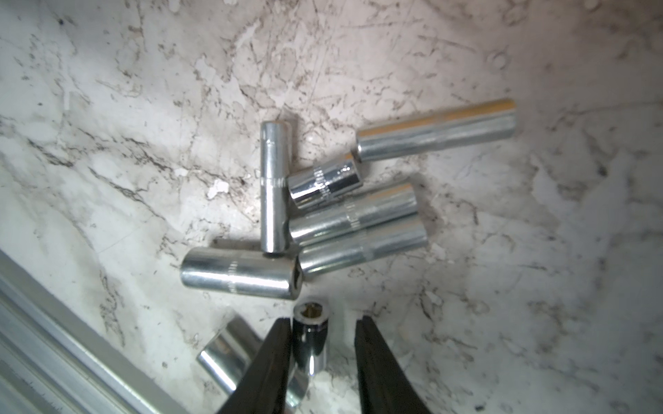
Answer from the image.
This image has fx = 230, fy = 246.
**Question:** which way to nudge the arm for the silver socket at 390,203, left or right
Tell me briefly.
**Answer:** From what I can see, right.

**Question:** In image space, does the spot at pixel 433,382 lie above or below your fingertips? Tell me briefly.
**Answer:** The spot at pixel 433,382 appears below the fingertips in the photo.

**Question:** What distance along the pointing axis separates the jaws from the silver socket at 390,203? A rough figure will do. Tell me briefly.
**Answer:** 11mm or so.

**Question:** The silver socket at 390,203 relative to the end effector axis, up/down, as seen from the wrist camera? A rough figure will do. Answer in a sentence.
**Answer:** Moving 51mm up aligns it.

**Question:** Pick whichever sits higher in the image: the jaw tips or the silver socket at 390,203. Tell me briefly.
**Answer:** In the image, the silver socket at 390,203 appears higher than the jaw tips.

